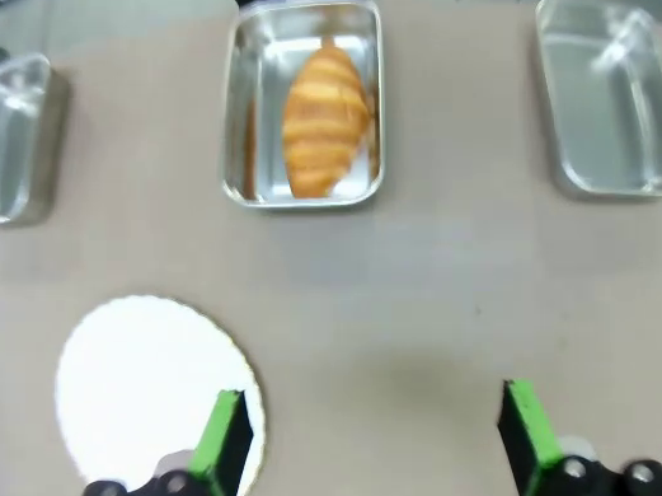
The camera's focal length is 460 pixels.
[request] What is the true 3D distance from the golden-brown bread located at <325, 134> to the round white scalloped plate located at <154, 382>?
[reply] 26.1 centimeters
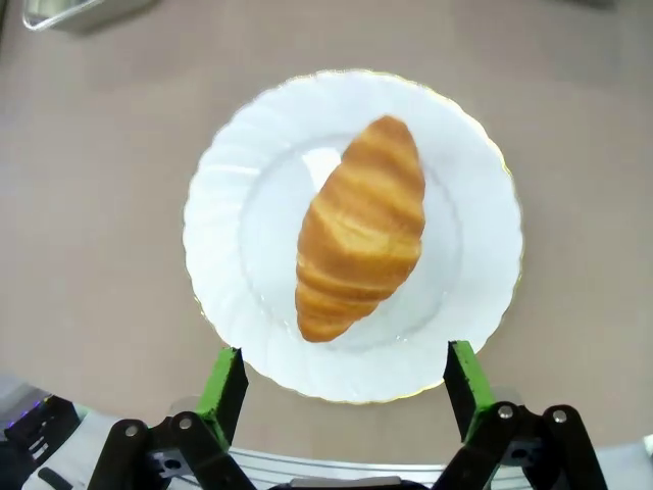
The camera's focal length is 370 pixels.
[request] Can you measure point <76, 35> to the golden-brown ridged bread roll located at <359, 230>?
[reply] 30.2 centimeters
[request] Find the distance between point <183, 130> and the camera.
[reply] 23.6 centimeters
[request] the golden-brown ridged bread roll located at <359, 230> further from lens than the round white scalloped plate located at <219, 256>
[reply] No
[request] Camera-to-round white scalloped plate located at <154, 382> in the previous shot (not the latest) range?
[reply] 38.1 centimeters
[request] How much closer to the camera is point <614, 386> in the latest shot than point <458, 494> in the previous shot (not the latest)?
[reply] 11.4 centimeters
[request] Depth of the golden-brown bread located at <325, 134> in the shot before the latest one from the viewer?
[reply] 35.2 centimeters
